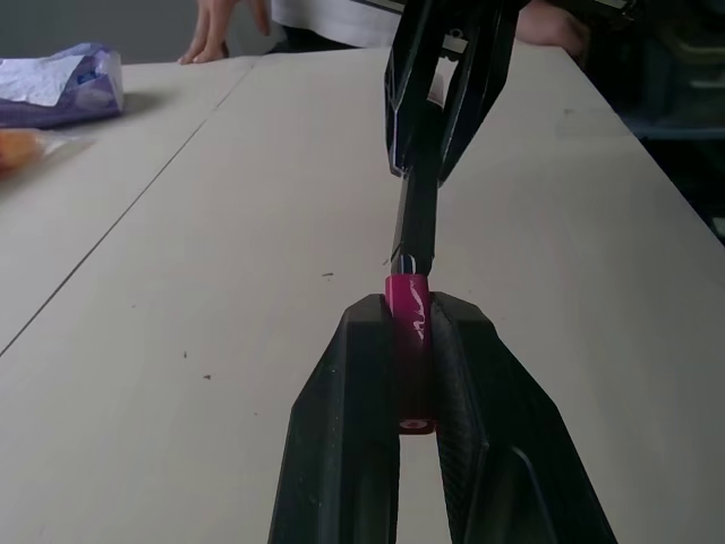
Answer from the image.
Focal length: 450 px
Along the viewing direction, how far away is the small red cap at [408, 329] in millimetres? Roughly is fine.
90 millimeters.

Which one's nearer, the surface at [231, 204] or the surface at [401, 122]?
The surface at [401, 122].

Estimate how far from the lens the surface at [556, 82] is. (Unit: millimetres) Roughly is fine.
436 millimeters.

